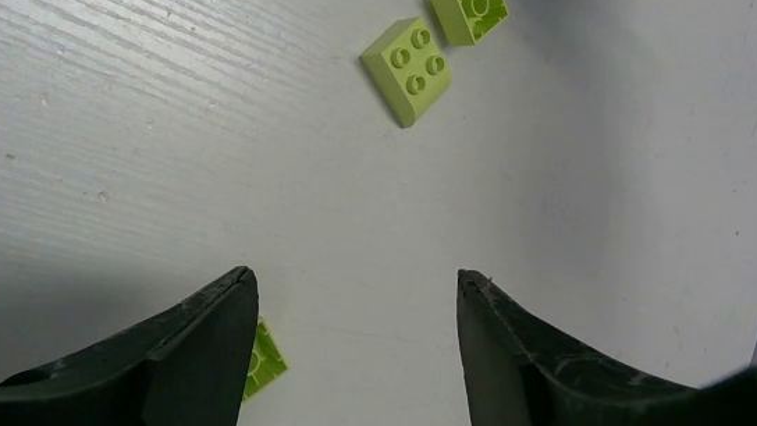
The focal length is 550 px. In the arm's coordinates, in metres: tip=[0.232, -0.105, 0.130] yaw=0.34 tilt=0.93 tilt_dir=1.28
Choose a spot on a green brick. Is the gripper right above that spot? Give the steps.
Green brick: pixel (405, 61)
Spot straight below the gripper: (198, 220)
Gap right in the picture ≈ 0.097 m
Gap up in the picture ≈ 0.072 m
Picture right, in the arm's axes = (cos(yaw), sin(yaw)) = (cos(0.34), sin(0.34)) = (0.943, 0.333)
Picture up, in the arm's axes = (-sin(yaw), cos(yaw)) = (-0.333, 0.943)
Move = gap right × picture right + gap up × picture up = 0.097 × (0.943, 0.333) + 0.072 × (-0.333, 0.943) = (0.067, 0.100) m
Target = tip + move = (0.232, -0.105) + (0.067, 0.100) = (0.299, -0.005) m
Distance to move = √(0.067² + 0.100²) = 0.120 m
Lined up (within 0.02 m)? 0.120 ≥ 0.02, so no
